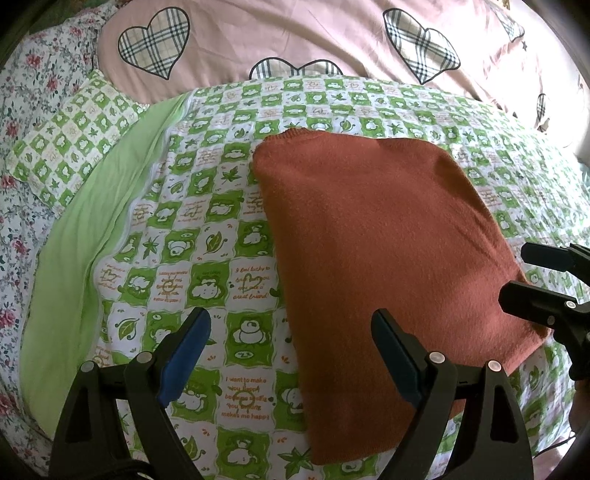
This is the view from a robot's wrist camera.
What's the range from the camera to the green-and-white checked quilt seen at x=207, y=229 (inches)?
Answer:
9.1 in.
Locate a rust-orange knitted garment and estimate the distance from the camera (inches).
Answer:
x=387, y=236, 6.5 in
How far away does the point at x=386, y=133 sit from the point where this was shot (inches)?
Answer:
11.5 in.
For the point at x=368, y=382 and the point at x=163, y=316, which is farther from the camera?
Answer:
The point at x=163, y=316.
